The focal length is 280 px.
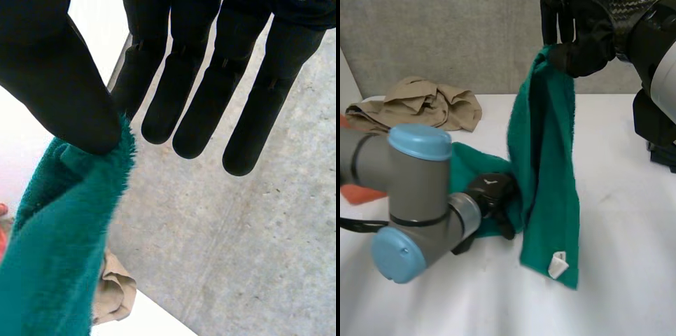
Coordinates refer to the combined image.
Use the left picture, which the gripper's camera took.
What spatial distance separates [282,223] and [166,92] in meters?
0.63

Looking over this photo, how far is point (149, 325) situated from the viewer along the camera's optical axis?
2.183 feet

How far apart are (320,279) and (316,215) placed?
14.0cm

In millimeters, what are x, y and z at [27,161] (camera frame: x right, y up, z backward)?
(-386, 18, -732)

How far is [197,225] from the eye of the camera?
0.77 metres

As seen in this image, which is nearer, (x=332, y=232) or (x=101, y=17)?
(x=332, y=232)

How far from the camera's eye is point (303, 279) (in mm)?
642

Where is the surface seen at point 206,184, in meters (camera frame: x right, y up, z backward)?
(0.106, -0.047, -0.768)

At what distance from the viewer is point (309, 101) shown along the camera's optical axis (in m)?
0.69

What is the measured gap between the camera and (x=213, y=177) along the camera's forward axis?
30.03 inches

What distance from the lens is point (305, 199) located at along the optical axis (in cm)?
66.2

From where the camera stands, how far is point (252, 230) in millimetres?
703

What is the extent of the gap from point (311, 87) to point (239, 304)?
56.1 cm

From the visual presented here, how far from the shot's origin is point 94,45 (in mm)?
817

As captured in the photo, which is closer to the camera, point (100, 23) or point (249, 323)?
point (249, 323)

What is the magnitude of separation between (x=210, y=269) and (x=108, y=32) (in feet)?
2.47
